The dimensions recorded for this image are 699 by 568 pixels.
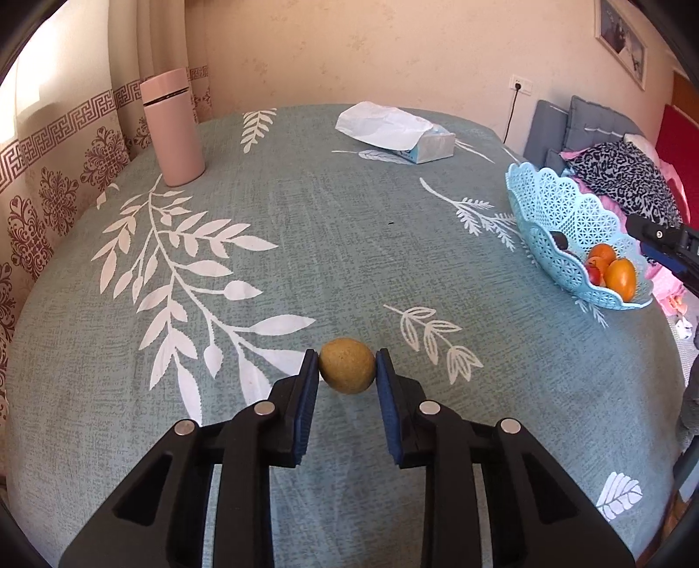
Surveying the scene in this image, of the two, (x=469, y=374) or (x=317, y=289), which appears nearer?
(x=469, y=374)

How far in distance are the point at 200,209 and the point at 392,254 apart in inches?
8.04

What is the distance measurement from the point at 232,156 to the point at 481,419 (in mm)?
421

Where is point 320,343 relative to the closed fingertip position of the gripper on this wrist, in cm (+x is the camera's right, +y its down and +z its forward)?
(-1.6, -0.1, 3.2)

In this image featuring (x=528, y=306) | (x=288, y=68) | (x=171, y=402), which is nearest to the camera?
(x=171, y=402)

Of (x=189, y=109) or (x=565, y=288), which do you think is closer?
(x=565, y=288)

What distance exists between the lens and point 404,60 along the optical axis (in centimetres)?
83.7

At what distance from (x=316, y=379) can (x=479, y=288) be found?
0.151 m

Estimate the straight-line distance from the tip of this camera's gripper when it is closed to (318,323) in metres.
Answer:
0.047

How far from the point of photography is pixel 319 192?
0.883 ft

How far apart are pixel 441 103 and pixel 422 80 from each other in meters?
0.157

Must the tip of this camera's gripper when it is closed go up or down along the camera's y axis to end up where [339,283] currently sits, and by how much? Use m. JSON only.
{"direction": "up", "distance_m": 0.038}

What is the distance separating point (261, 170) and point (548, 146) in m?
1.644

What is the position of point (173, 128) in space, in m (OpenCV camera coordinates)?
(-0.214, -0.197, 0.237)

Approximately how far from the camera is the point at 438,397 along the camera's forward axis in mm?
141

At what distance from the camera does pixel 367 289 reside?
191mm

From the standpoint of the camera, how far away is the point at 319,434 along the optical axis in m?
0.126

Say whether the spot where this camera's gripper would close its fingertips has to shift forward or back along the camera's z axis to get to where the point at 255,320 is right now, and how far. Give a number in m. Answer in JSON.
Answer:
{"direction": "forward", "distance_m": 0.040}

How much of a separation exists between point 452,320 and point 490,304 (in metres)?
0.040

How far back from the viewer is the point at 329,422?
131mm

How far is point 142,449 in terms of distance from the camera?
10.2 cm

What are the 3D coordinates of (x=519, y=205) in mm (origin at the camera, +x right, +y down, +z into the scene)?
(147, -70, 187)

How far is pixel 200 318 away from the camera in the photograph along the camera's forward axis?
168 mm

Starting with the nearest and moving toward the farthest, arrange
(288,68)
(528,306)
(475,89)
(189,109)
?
1. (528,306)
2. (189,109)
3. (288,68)
4. (475,89)

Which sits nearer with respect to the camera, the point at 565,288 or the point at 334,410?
the point at 334,410

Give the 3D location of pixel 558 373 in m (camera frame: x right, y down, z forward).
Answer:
(0.156, 0.063, 0.145)

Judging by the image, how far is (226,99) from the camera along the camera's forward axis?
0.837 meters
